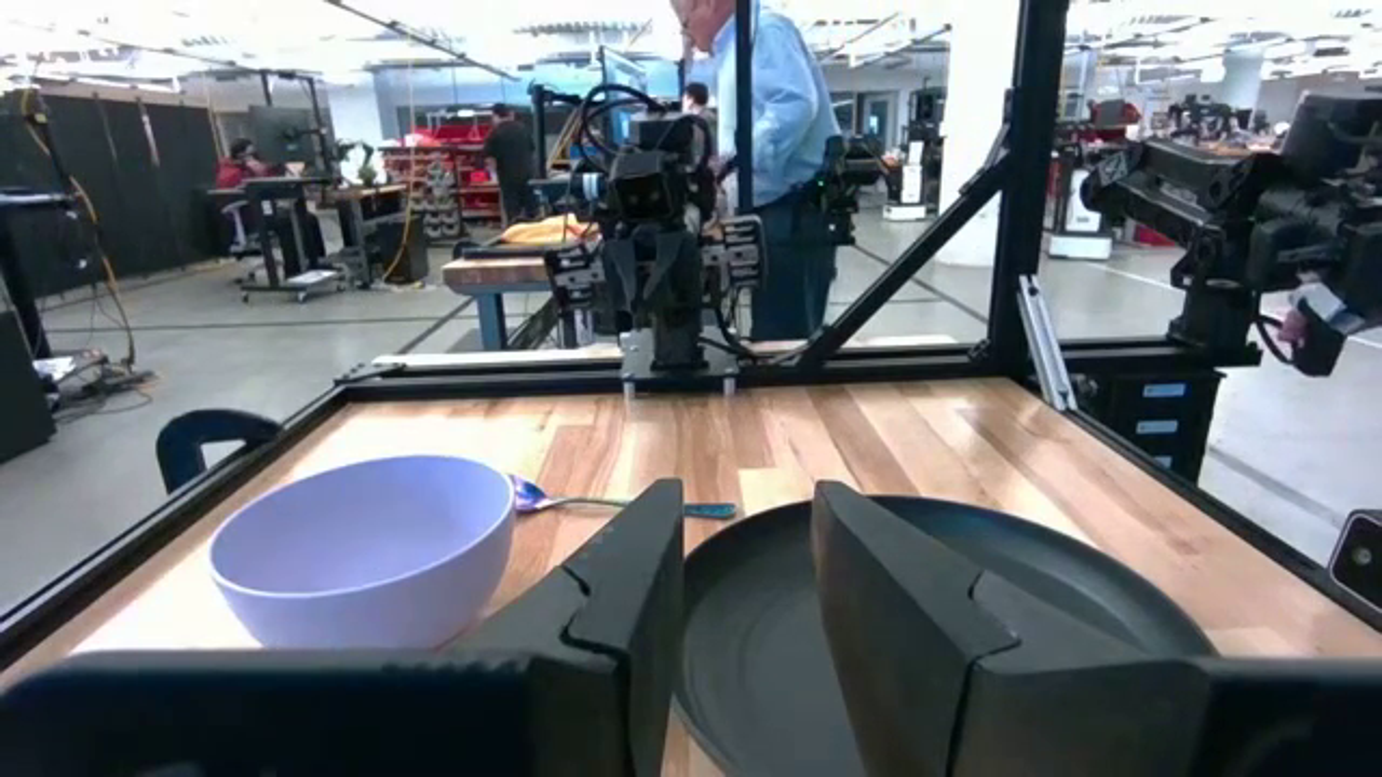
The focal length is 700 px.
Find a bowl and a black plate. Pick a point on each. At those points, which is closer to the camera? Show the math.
Bowl: pixel (361, 553), depth ≈ 41.7 cm
Black plate: pixel (761, 704), depth ≈ 33.1 cm
Comparison: 33.1 < 41.7
Closer: black plate
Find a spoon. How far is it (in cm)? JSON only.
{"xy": [530, 497], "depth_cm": 53.4}
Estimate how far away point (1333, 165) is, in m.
0.616
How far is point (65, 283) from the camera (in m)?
4.063
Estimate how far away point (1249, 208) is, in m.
0.698
